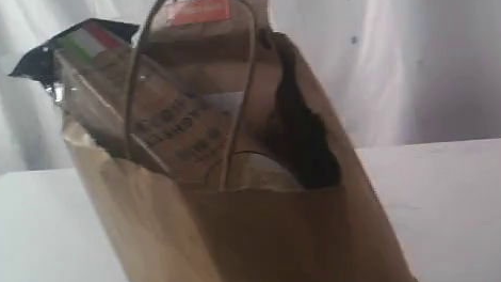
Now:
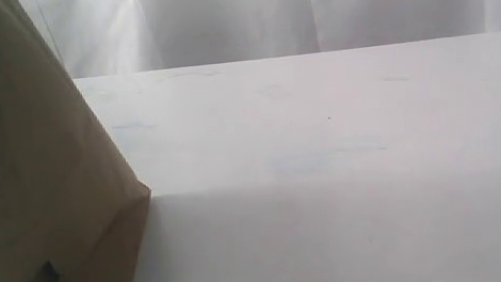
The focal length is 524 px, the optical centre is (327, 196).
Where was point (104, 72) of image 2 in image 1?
[366, 139]
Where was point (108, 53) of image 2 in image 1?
[371, 124]
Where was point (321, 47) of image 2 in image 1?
out of view
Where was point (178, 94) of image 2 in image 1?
[437, 174]
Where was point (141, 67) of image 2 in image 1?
[400, 140]
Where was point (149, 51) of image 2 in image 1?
[409, 124]
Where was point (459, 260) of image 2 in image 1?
out of view
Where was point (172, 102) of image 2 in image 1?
[431, 182]
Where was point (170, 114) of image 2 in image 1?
[430, 196]
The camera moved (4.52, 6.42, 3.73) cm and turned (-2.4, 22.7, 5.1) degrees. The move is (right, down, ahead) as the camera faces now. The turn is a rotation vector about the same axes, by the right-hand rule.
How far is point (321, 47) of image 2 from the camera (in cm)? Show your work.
Match in image 1: out of view, so can't triangulate
Depth by eye ≈ 76.1 cm
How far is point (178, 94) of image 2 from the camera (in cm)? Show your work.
Match in image 1: (437, 174)
Lens distortion: small
Corrected for the turn = (437, 174) rotated by (2.4, -22.7, -5.1) degrees = (223, 151)
Parallax in y = 151 - 94 = 57 px
Pixels from centre = 151 - 196 = -45 px
Depth = (focal length · move down - pixels from centre · move ahead) / parallax = (524 · 6.42 - (-45) · 3.73) / 57 = (3364.08 - (-167.85)) / 57 = 3531.93 / 57 = 62.0 cm
